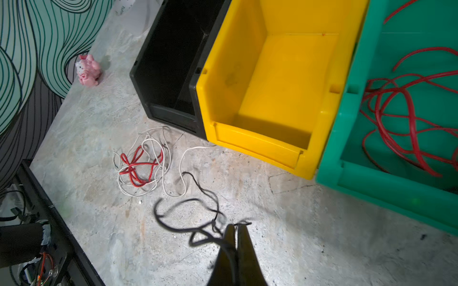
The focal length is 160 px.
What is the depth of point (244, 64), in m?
0.202
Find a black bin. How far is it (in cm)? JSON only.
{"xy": [170, 116], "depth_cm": 22.0}
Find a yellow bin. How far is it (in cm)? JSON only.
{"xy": [284, 86], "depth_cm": 20.3}
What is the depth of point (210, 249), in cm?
19.2
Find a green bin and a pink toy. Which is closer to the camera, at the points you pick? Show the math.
Green bin: pixel (342, 138), depth ≈ 10.7 cm
Pink toy: pixel (86, 69), depth ≈ 37.8 cm
Compare the depths: 10.7 < 37.8
Closer to the camera: green bin
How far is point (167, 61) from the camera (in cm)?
24.2
